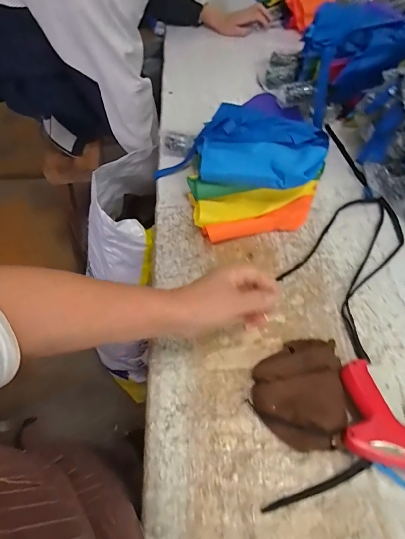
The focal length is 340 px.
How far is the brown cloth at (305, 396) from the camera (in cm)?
42.1
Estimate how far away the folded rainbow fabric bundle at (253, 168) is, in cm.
58.0
